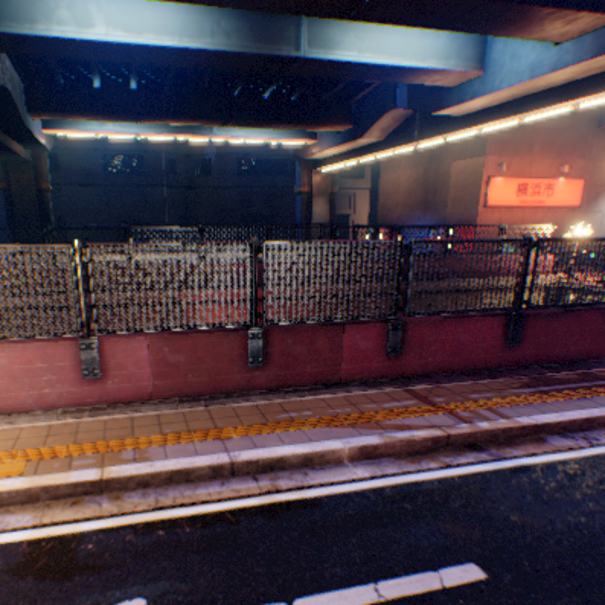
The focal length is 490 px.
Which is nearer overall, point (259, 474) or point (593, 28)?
point (259, 474)

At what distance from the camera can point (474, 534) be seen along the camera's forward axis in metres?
4.39

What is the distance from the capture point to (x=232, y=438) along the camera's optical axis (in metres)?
5.75

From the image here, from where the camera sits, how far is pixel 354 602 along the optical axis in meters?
3.44

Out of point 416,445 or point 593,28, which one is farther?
point 593,28

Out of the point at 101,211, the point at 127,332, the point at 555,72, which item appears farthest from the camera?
the point at 101,211

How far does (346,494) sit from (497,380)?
4.46 meters

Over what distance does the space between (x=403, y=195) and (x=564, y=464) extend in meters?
33.8

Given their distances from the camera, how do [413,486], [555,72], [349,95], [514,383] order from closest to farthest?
[413,486] < [514,383] < [555,72] < [349,95]

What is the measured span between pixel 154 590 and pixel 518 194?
3200cm

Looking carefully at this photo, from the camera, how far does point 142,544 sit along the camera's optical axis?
395 centimetres

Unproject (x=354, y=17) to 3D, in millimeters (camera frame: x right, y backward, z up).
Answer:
(1281, -14752, 7544)

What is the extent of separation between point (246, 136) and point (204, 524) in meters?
32.6

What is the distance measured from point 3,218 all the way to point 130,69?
30659 millimetres

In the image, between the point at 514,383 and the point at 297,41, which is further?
the point at 297,41

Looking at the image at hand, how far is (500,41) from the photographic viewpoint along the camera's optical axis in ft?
64.6

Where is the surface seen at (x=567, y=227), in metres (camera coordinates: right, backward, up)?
(16.24, -33.12, 4.24)

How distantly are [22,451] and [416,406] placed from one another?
523cm

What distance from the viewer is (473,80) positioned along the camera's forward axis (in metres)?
21.0

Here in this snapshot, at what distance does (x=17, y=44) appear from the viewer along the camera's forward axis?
1579 cm

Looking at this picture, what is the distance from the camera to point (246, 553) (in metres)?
3.92

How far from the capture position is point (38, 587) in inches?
132

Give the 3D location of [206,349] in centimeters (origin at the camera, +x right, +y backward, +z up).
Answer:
(-143, -703, -73)
